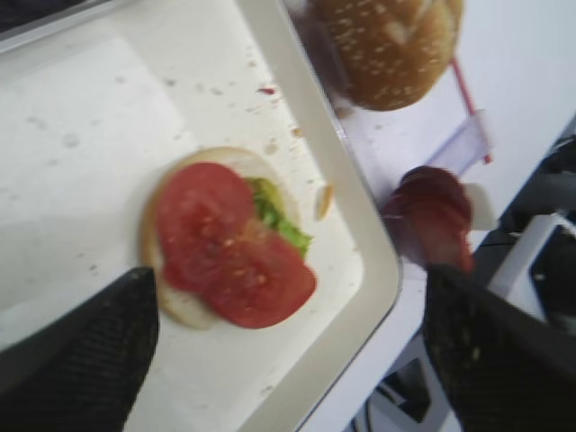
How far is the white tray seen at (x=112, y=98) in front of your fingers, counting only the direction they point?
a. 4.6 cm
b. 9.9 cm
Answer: b
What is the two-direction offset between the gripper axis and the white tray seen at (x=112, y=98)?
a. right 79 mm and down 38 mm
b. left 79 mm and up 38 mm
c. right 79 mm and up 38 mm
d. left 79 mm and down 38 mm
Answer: b
